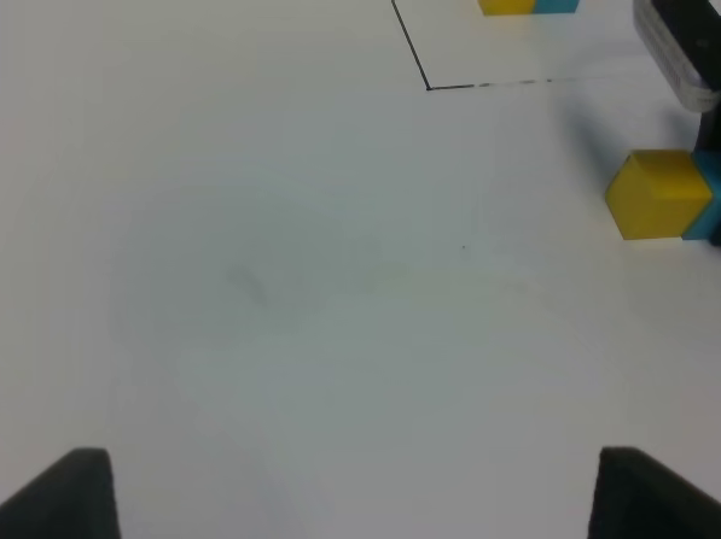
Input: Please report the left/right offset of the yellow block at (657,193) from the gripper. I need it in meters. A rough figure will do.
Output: Something like 0.18 meters right.
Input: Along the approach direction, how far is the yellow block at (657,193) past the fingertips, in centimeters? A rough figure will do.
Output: 32 centimeters or so.
